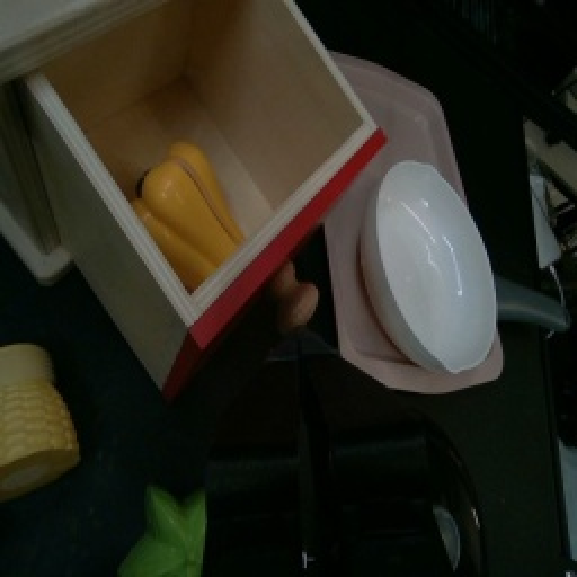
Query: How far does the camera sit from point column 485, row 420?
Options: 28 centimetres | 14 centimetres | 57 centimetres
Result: 28 centimetres
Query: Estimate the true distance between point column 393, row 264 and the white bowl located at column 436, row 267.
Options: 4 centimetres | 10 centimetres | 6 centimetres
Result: 4 centimetres
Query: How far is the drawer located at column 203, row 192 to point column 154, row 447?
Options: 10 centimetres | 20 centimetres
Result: 10 centimetres
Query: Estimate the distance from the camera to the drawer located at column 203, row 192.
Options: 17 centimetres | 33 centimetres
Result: 17 centimetres
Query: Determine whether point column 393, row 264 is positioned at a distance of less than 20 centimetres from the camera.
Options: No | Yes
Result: No
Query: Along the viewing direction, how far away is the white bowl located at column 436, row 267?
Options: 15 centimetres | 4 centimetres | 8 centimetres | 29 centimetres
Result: 29 centimetres
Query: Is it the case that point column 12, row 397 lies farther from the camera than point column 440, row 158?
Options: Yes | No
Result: No
